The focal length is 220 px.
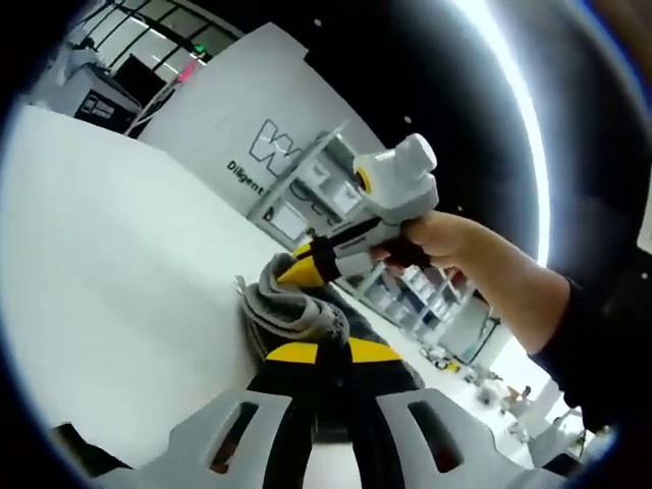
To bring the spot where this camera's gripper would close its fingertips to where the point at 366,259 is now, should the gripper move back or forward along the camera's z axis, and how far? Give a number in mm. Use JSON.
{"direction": "forward", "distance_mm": 69}

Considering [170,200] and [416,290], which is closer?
[170,200]

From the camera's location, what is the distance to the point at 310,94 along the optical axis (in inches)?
88.68

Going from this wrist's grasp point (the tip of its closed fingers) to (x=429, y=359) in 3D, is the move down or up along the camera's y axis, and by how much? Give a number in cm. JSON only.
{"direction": "down", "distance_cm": 54.8}

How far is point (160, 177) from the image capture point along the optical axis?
34.3 centimetres

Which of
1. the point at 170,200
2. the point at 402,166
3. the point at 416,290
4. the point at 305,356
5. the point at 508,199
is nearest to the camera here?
the point at 305,356

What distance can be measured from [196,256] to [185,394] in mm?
194

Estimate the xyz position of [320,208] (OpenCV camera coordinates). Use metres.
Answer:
(-0.120, -0.455, 2.768)

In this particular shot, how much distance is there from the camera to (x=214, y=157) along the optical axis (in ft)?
6.682

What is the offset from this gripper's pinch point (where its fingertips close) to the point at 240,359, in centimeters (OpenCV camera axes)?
(-6.7, 4.1, 1.9)

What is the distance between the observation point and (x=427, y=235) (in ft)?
0.629

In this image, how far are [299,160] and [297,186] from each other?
327 mm

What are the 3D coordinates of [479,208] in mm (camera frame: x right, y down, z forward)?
(2287, -539, 2705)

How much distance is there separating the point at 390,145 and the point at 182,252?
319.5 cm

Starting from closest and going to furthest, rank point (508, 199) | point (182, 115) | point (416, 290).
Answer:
1. point (182, 115)
2. point (508, 199)
3. point (416, 290)

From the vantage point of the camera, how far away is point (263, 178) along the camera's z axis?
238.5 centimetres

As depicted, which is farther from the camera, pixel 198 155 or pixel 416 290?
pixel 416 290

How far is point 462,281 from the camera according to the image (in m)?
4.362

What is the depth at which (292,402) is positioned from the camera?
61 mm

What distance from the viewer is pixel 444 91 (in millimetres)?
1571

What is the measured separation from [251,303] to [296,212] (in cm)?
212.8

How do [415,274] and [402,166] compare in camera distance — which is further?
[415,274]

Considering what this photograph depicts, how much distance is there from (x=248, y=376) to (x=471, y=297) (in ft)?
20.934

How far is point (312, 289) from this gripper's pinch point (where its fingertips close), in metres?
0.095

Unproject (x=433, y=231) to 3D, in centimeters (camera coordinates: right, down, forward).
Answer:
(9.9, -1.1, 19.0)

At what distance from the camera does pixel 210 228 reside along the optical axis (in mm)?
369

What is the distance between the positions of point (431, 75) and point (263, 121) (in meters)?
1.927
